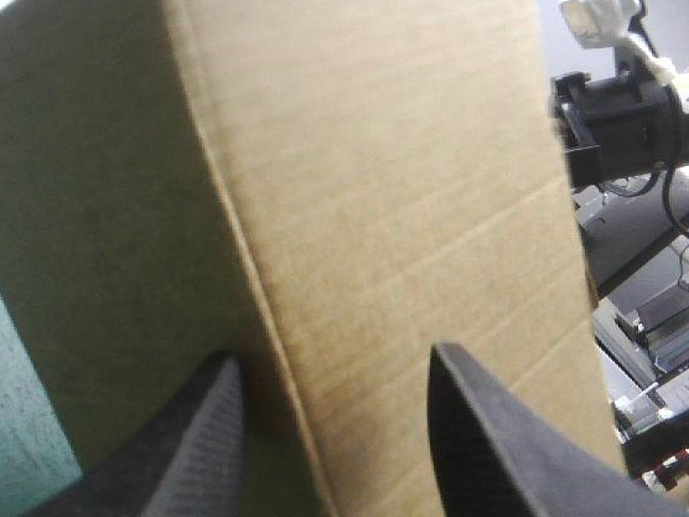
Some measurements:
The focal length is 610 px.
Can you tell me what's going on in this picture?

A brown cardboard object fills most of the close-up, tilted across the view with one side in shadow. Two dark, blurry gripper fingers reach in from the bottom edge. Behind it, on the right, there is some black equipment with cables, and a teal-green surface shows at the lower left.

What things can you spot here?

I can see a brown cardboard object, two dark gripper fingers, black equipment with cables, and a teal-green surface.

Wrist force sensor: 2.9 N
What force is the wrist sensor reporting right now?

The wrist sensor is reporting a force of 2.9 N.

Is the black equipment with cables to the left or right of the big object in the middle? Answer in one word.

Right

How much distance separates the camera from the surface at (372, 501)? I need it in meters. Reply in plain English.

The surface at (372, 501) sits about 0.133m away.

